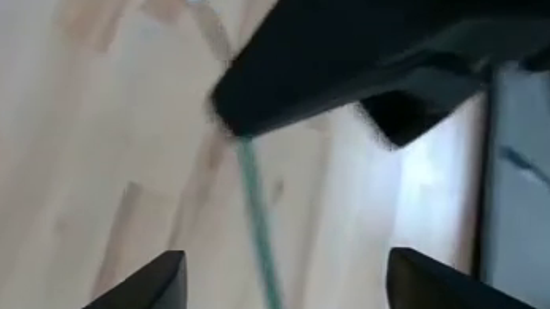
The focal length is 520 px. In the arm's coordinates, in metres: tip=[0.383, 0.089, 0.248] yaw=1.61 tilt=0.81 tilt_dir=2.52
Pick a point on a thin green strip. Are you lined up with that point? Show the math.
Thin green strip: pixel (246, 152)
Spot straight below the gripper: (44, 305)
Offset right in the picture: about 0.147 m
Offset up in the picture: about 0.127 m
Picture right, in the arm's axes = (cos(yaw), sin(yaw)) = (cos(1.61), sin(1.61)) = (-0.039, 0.999)
Picture up, in the arm's axes = (-sin(yaw), cos(yaw)) = (-0.999, -0.039)
Move = offset right * picture right + offset up * picture up = 0.147 * (-0.039, 0.999) + 0.127 * (-0.999, -0.039) = (-0.133, 0.142) m
New position = tip + move = (0.383, 0.089) + (-0.133, 0.142) = (0.250, 0.231) m
Distance to move = sqrt((-0.133)^2 + 0.142^2) = 0.195 m
Lined up (within 0.02 m)? 0.195 >= 0.02, so no
